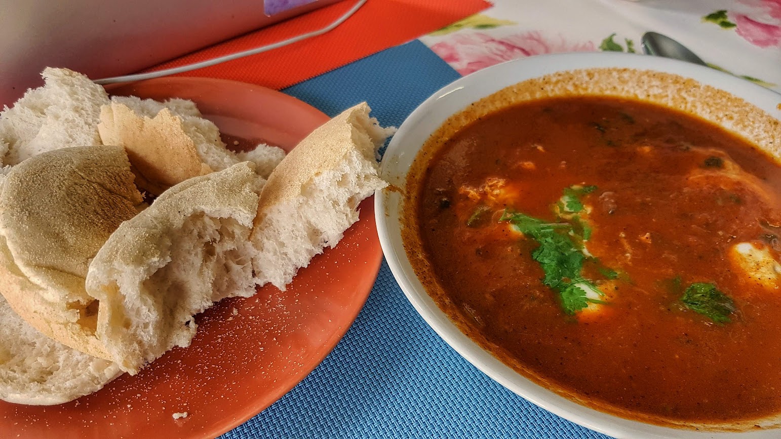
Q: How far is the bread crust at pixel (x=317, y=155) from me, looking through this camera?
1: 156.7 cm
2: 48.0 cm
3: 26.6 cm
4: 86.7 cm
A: 3
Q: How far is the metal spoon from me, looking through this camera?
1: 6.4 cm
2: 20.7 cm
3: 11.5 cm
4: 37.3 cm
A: 4
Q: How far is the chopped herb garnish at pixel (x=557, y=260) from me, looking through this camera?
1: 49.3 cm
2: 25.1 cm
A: 2
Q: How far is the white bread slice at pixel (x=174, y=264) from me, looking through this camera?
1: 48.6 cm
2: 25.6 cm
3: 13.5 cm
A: 2
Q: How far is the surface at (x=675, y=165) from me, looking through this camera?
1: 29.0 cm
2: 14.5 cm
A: 1
